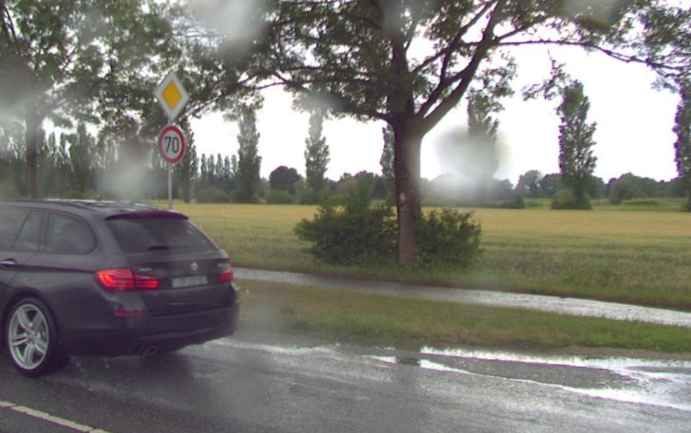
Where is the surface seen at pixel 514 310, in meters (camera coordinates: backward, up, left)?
(-11.53, -1.28, -2.32)

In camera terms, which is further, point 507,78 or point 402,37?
point 507,78

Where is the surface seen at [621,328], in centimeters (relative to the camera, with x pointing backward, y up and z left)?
(-991, -126, -318)

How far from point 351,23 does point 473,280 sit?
19.5 ft

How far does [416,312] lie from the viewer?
1109 cm

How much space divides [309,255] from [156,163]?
602cm

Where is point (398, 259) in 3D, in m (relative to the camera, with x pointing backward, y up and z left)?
(-17.80, -0.93, -1.12)

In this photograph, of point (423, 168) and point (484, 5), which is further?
point (423, 168)

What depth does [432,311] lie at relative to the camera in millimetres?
11268

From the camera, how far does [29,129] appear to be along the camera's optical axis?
24845 millimetres

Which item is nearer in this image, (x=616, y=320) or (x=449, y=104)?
(x=616, y=320)

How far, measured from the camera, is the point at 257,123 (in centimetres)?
2427

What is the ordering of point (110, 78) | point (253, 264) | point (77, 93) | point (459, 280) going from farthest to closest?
point (110, 78) > point (77, 93) > point (459, 280) > point (253, 264)

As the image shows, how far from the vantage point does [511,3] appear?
15764mm

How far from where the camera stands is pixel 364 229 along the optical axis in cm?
1806

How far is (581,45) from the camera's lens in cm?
1747

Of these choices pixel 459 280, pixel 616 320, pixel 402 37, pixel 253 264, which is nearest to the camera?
pixel 253 264

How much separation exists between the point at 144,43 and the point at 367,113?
5989mm

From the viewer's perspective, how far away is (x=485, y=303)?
42.7ft

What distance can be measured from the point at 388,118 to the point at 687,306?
22.8ft

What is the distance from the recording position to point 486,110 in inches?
921

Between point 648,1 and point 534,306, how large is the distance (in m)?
4.87

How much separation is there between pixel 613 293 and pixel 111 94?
1639 centimetres
